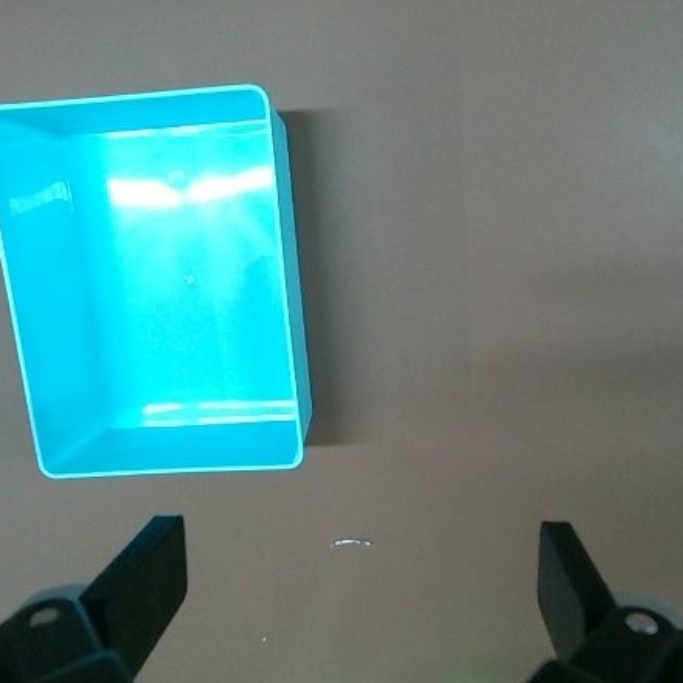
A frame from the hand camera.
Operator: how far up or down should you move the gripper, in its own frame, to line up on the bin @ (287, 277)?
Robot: 7.5cm up in the wrist view.
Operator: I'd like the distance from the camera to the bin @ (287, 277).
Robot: It's 52.5cm away.
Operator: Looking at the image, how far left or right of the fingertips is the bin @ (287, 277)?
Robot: Roughly 8.9cm left for the bin @ (287, 277).
